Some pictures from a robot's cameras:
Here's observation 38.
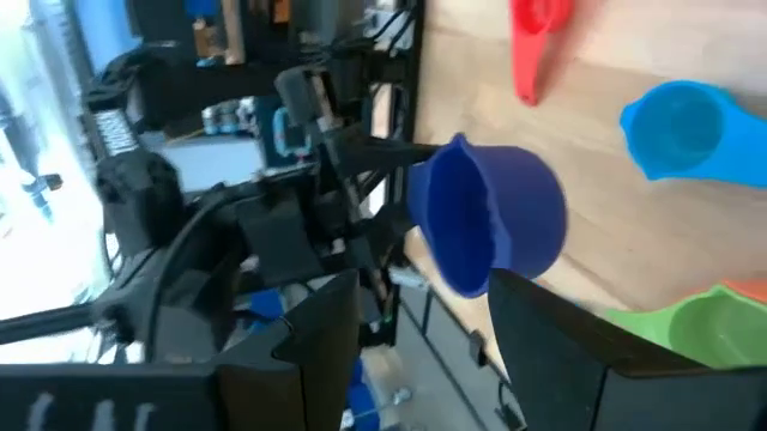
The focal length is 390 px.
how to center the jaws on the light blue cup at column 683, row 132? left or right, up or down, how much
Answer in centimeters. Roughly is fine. 21cm right and 2cm up
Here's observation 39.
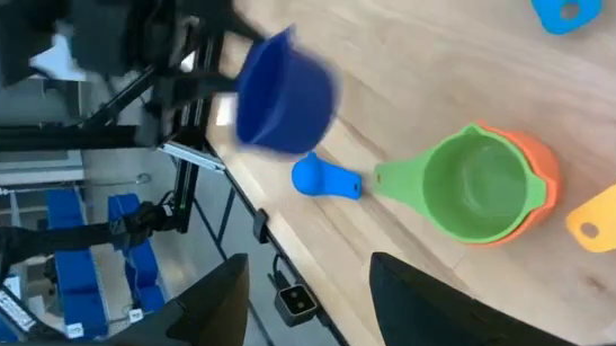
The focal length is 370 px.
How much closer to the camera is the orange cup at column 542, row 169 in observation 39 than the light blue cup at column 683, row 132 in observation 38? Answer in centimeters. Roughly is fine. 6cm
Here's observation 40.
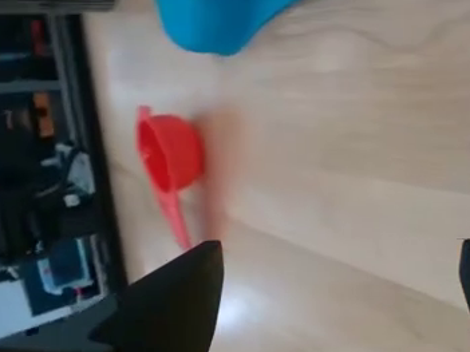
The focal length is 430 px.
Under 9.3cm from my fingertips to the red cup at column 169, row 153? No
